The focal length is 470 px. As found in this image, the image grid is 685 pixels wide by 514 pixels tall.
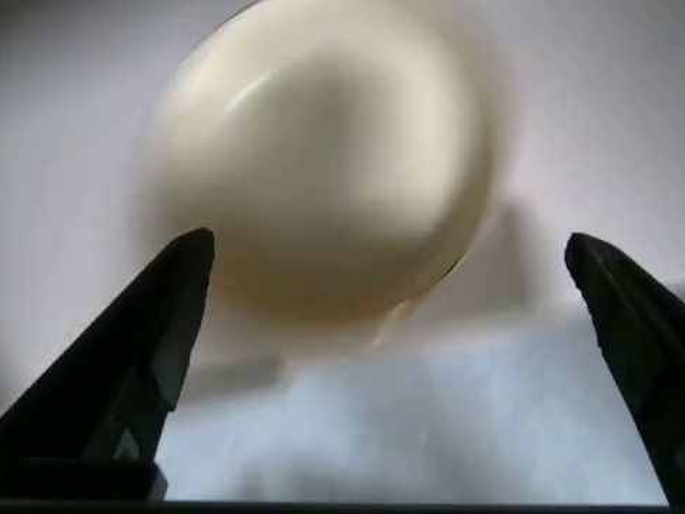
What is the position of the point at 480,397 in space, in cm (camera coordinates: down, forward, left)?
(16.7, 55.0, -16.4)

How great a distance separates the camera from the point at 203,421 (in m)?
0.668

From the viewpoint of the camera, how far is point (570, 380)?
521 mm

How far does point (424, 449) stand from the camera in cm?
56.3

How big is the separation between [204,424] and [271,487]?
0.130 meters

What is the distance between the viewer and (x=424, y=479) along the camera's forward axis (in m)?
0.558

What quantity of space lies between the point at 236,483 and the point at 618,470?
472 mm

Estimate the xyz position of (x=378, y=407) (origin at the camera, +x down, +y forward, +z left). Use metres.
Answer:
(0.190, 0.589, -0.046)

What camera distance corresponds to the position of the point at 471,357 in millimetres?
559

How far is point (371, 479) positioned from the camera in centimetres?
57.9

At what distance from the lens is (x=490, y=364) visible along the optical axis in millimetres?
551

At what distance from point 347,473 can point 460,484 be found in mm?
140

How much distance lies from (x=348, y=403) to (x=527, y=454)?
220 millimetres

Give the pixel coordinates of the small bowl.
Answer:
[333,173]

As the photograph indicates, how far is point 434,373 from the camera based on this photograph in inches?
22.50
